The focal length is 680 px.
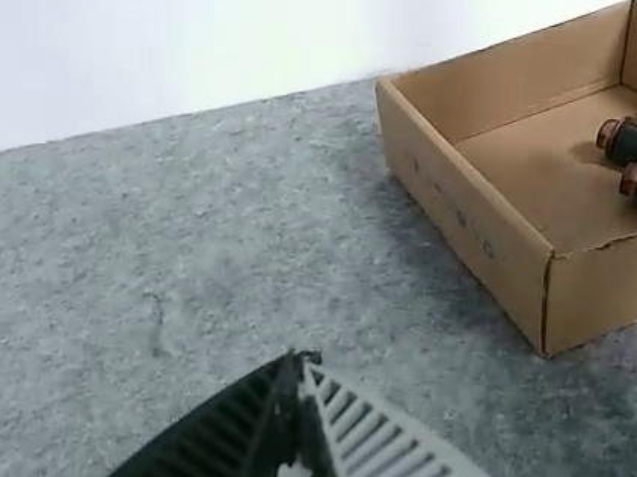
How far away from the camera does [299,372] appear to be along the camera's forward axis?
0.383 ft

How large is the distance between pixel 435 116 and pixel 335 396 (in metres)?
0.26

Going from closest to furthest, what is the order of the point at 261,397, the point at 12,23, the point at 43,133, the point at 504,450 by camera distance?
the point at 261,397 < the point at 504,450 < the point at 12,23 < the point at 43,133

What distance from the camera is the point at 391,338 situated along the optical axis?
26.9 centimetres

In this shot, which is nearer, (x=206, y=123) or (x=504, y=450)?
(x=504, y=450)

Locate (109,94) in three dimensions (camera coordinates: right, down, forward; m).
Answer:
(-0.137, -0.094, 0.456)

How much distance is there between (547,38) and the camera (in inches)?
13.64

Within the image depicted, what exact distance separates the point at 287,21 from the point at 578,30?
0.575ft

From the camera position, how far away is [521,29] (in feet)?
1.45

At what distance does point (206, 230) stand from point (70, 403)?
0.11 metres

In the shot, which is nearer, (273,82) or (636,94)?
(636,94)

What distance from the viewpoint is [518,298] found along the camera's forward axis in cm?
24.6

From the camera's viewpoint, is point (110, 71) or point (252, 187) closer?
point (252, 187)

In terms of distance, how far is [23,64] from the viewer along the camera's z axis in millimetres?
442

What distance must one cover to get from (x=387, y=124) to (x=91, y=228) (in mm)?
170

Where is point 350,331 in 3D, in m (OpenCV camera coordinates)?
(0.013, 0.038, 0.276)

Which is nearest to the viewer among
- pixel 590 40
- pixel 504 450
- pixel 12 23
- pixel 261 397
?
pixel 261 397

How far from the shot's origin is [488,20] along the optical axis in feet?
1.43

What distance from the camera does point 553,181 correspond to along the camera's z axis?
0.32m

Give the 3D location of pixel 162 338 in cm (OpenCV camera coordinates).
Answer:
(-6.8, 4.4, 29.6)

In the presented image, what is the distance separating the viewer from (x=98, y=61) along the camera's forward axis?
442 millimetres

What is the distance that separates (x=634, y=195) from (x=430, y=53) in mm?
190

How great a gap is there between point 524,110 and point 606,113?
4.1 cm
